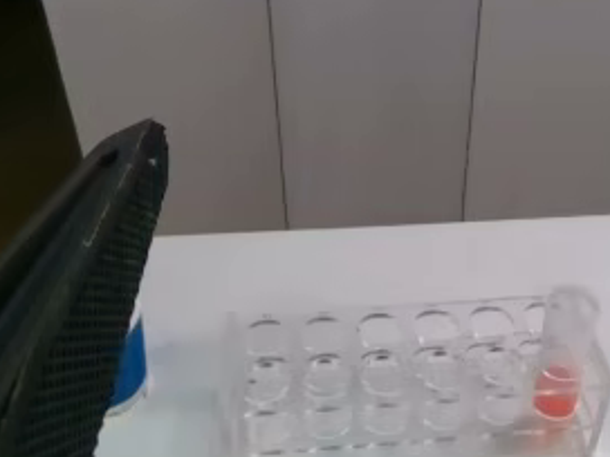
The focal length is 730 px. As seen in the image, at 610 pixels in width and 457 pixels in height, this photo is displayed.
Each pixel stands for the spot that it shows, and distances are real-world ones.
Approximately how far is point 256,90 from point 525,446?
1.089 metres

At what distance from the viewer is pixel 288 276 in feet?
2.055

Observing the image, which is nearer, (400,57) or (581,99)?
(581,99)

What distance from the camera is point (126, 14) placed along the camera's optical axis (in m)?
1.195

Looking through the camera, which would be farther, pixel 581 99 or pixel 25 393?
pixel 581 99

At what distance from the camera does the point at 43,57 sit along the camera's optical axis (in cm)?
278.4

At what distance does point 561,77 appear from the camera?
1276 mm

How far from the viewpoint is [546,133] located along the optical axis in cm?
136.1

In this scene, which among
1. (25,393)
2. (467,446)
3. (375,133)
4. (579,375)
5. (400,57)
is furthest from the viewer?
(375,133)

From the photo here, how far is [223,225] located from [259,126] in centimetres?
22.1

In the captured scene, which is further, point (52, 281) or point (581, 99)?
point (581, 99)

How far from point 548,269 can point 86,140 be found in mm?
896

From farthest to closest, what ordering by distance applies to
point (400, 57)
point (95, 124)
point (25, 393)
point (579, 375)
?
point (400, 57) → point (95, 124) → point (579, 375) → point (25, 393)

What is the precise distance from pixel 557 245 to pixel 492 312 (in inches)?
7.10

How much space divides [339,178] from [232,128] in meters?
0.270

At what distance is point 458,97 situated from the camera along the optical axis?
1.441 meters

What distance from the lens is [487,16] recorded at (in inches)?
51.93

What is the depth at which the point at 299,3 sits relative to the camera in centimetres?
135.0

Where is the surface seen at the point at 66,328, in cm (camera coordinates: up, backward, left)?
(-1.1, -8.7, 2.7)

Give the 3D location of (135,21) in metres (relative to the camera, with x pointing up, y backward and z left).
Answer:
(0.344, -1.209, 0.278)

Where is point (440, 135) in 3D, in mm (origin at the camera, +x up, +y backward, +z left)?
(196, -1500, -287)

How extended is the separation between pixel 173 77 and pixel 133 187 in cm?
125.4

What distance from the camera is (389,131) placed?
4.924 feet
